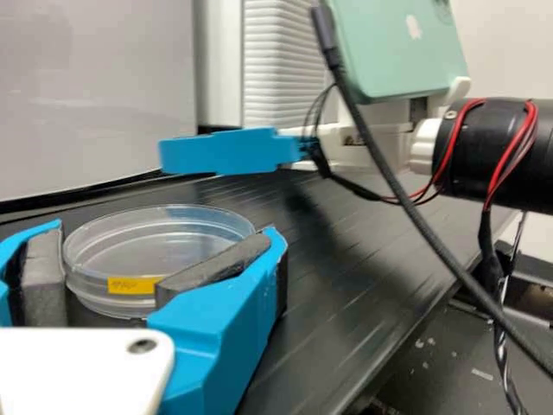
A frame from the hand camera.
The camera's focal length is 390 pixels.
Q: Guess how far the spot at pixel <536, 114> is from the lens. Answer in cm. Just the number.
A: 20.8
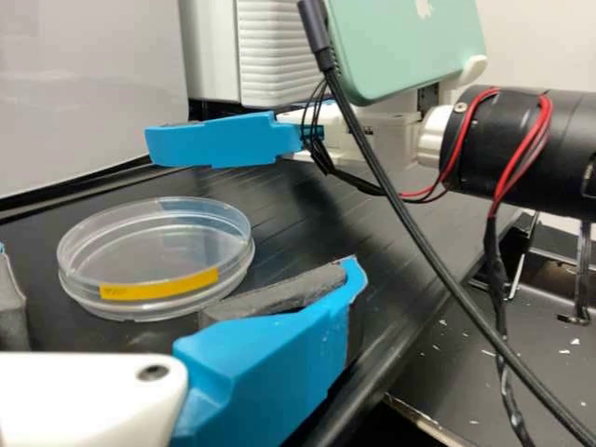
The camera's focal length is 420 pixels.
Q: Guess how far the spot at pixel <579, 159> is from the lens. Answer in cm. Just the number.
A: 20.0
